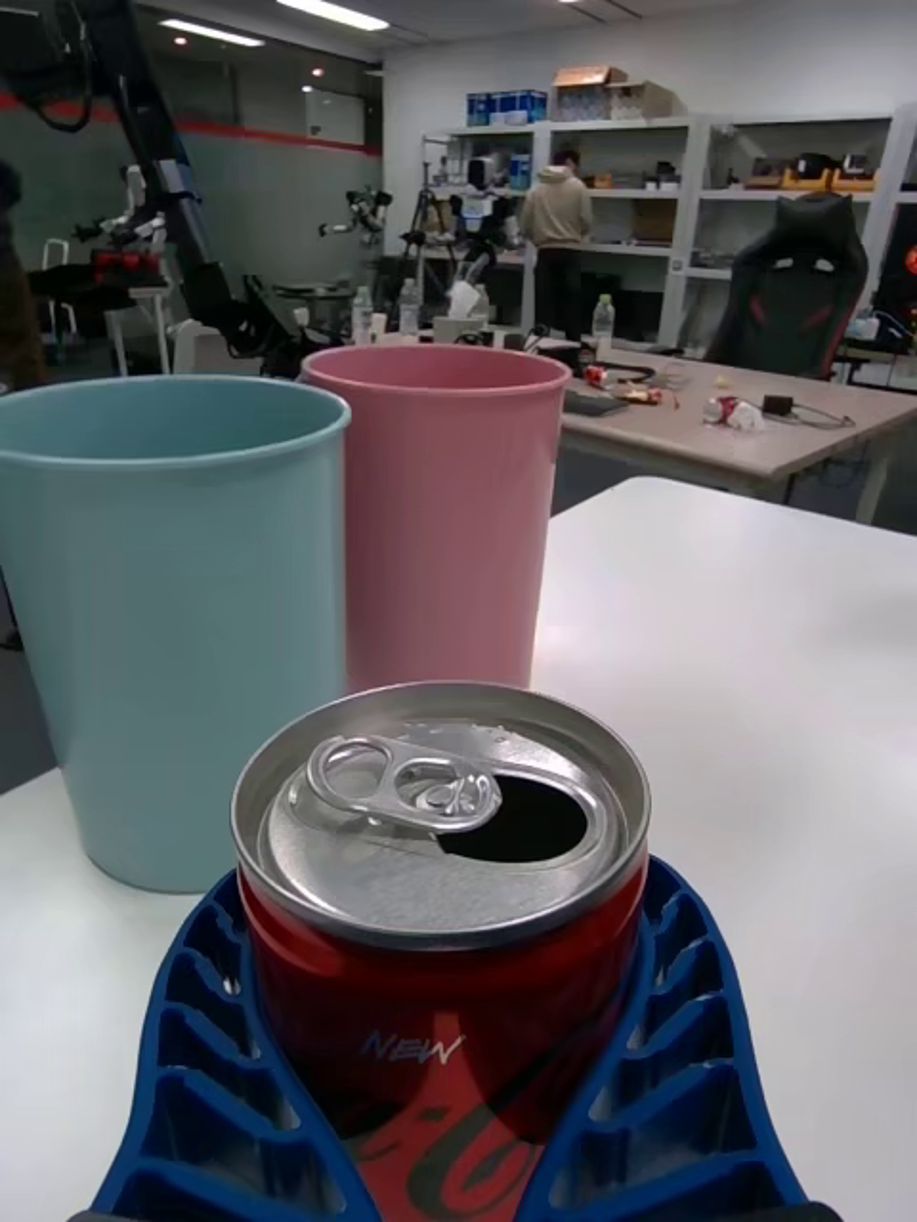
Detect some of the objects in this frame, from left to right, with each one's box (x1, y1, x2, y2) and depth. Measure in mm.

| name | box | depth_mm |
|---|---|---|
| light blue plastic cup | [0, 376, 350, 892] | 283 |
| pink plastic cup | [302, 346, 569, 691] | 405 |
| clear plastic bottle | [352, 286, 373, 346] | 2384 |
| clear plastic bottle | [399, 279, 420, 338] | 2791 |
| blue box | [466, 94, 493, 126] | 6859 |
| blue box | [510, 153, 531, 191] | 6808 |
| white metal shelf | [548, 115, 692, 134] | 5991 |
| cardboard box | [554, 65, 627, 122] | 6310 |
| white metal shelf | [583, 242, 672, 258] | 6498 |
| white metal shelf | [588, 187, 680, 200] | 6261 |
| clear plastic bottle | [592, 294, 615, 363] | 2382 |
| cardboard box | [606, 80, 678, 120] | 6125 |
| cardboard box | [632, 199, 678, 244] | 6474 |
| white metal shelf | [684, 265, 732, 283] | 6286 |
| white metal shelf | [701, 187, 873, 204] | 5942 |
| black gaming chair | [705, 193, 867, 378] | 2879 |

